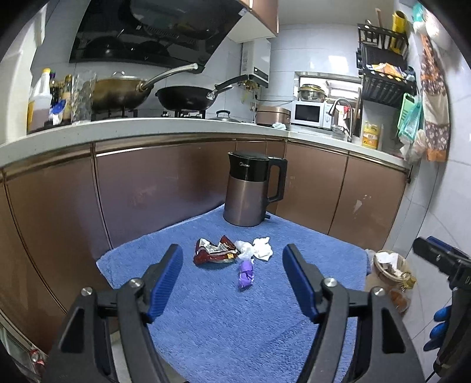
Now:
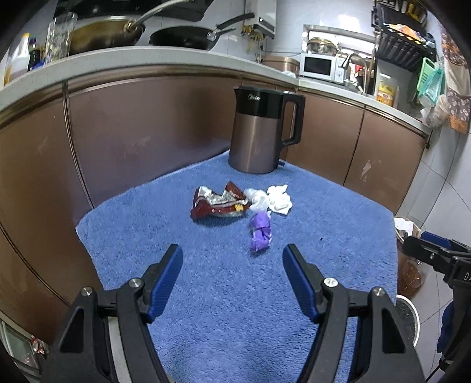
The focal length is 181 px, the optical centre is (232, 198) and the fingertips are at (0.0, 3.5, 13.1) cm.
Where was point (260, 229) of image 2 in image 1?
[245, 272]
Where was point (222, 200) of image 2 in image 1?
[218, 250]
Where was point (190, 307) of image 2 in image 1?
[194, 323]
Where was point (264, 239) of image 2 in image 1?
[248, 279]
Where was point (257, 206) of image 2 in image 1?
[243, 255]
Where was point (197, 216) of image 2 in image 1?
[198, 261]
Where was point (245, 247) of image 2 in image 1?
[234, 285]
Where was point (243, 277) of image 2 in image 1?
[232, 305]
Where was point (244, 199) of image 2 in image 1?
[234, 249]
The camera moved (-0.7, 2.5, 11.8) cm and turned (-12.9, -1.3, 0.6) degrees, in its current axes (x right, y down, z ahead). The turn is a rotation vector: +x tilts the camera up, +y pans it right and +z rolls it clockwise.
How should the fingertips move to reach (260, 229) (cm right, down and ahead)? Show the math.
Same point in image 1: (245, 272)
Lens distortion: small
With the camera's turn undone = (245, 272) rotated by (12.9, 1.3, -0.6) degrees = (249, 228)
Shift in x = 249 − 260 = -11 px
Pixels from centre = 249 − 232 = 17 px
Depth = (focal length × move right − pixels from centre × move ahead) / shift = (181 × (-0.7) − 17 × 11.8) / (-11) = (-126.7 − 200.6) / (-11) = -327.3 / (-11) = 29.8 cm
Right of the camera = (x − centre x) × depth / focal length = (260 − 232) × 29.8 / 181 = 4.6 cm
Down from the camera = (y − centre y) × depth / focal length = (229 − 198) × 29.8 / 181 = 5.1 cm
Offset = (right, down, depth) − fingertips = (4.6, 5.1, 29.8) − (0.0, 3.5, 13.1) = (4.6, 1.6, 16.7) cm
Between the fingers? no
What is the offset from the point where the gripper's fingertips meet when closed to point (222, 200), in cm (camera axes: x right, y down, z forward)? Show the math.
Same point in image 1: (218, 250)
Lens distortion: small
With the camera's turn undone = (218, 250) rotated by (12.9, 1.3, -0.6) degrees = (223, 208)
Shift in y = 208 − 200 = 8 px, too small to triangulate
Depth by eye ≈ 37.2 cm
Right of the camera = (x − centre x) × depth / focal length = (222 − 232) × 37.2 / 181 = -2.1 cm
Down from the camera = (y − centre y) × depth / focal length = (200 − 198) × 37.2 / 181 = 0.4 cm
Offset = (right, down, depth) − fingertips = (-2.1, 0.4, 37.2) − (0.0, 3.5, 13.1) = (-2.1, -3.1, 24.1) cm
Between the fingers? no
